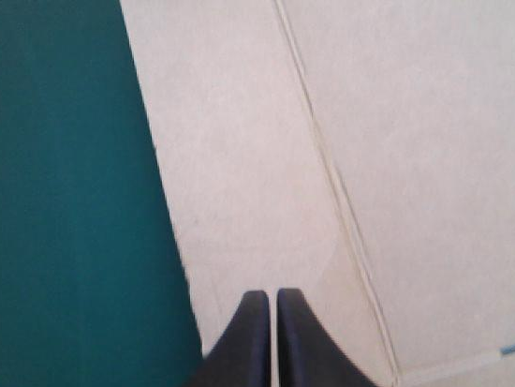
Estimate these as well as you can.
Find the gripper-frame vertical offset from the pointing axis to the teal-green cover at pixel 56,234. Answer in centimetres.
6.2 cm down

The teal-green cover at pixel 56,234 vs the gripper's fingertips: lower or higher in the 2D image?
Higher

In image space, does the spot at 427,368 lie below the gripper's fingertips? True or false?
True

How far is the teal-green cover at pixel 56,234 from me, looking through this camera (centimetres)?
31.8 cm

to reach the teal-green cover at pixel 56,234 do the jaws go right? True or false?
False

